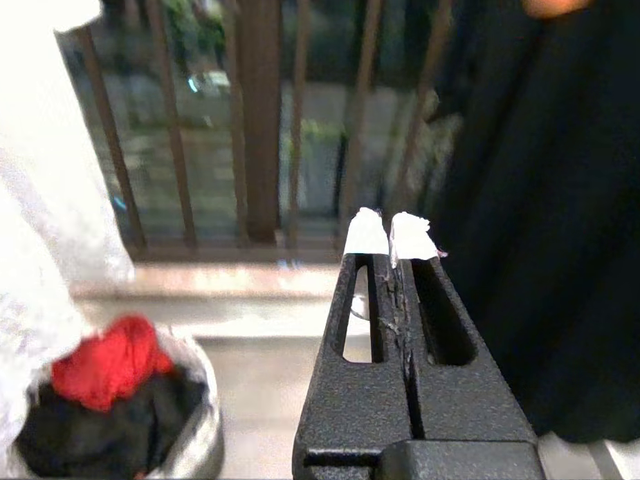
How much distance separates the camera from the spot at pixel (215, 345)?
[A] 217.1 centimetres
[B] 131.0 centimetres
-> B
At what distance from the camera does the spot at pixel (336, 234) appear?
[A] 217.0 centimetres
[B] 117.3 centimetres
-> B
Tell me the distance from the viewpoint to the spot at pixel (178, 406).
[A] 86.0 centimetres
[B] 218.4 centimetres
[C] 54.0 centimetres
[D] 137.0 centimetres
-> A
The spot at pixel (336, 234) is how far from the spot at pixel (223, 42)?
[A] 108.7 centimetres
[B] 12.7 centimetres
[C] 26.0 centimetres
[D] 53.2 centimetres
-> D
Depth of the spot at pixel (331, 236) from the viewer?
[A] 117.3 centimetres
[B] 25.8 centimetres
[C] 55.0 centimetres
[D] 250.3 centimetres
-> A
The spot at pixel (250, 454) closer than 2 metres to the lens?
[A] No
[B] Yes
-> B
